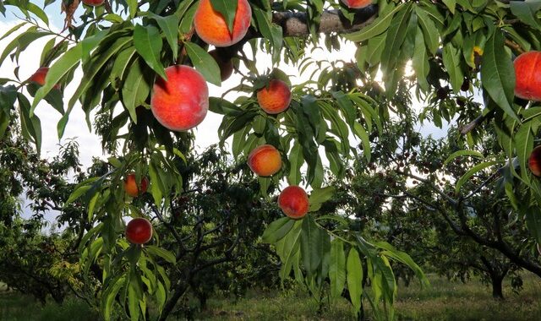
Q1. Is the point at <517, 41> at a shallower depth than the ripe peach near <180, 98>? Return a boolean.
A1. False

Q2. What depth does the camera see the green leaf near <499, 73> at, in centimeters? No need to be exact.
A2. 77 cm.

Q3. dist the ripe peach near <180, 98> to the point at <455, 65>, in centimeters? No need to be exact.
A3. 42 cm.

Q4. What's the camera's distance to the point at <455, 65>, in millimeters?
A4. 948 mm.

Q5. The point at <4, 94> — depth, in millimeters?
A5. 868 mm.

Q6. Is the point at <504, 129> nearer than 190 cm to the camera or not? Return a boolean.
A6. True

